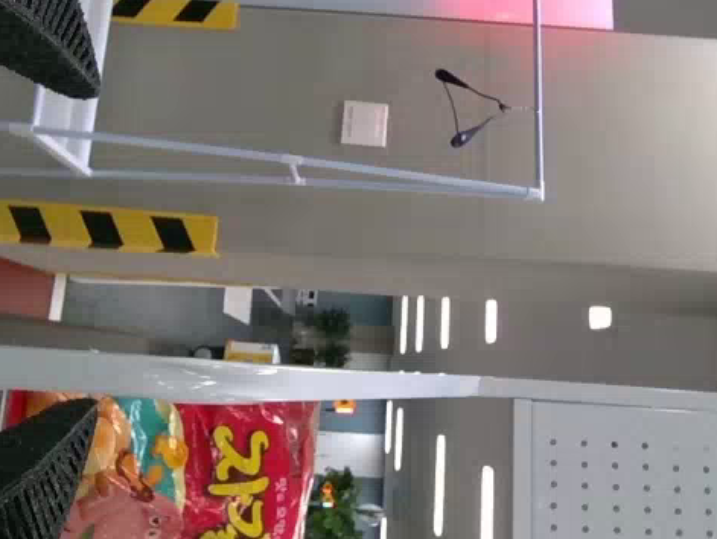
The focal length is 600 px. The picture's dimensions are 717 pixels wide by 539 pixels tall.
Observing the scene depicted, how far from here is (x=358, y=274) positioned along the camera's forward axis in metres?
1.775

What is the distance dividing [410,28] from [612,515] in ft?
4.731

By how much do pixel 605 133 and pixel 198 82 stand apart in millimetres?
1095

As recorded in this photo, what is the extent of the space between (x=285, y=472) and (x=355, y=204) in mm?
1150

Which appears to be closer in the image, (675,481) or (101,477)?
(101,477)

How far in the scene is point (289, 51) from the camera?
1.605 meters

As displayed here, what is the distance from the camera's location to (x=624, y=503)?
18.92 inches

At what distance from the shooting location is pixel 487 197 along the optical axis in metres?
1.550

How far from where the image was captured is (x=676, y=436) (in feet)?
1.613

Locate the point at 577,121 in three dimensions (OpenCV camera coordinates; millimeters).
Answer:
(585, -398, 1600)

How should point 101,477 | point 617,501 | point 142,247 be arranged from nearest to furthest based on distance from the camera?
1. point 101,477
2. point 617,501
3. point 142,247

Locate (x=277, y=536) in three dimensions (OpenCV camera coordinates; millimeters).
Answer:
(-57, 186, 421)

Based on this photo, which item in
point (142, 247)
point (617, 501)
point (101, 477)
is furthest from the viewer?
point (142, 247)

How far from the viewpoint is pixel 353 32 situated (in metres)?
1.623

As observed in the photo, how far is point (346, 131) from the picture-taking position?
156.4 cm

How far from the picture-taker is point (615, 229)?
61.05 inches

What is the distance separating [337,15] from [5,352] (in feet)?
5.202

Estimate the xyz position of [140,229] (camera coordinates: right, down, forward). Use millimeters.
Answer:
(-557, -104, 1507)

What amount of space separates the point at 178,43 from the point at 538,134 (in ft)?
3.214

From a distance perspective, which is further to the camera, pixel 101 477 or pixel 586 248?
pixel 586 248

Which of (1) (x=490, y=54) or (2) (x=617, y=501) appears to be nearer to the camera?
(2) (x=617, y=501)

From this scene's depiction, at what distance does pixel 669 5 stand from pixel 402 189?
3.969ft

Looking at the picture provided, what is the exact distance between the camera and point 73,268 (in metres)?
1.972
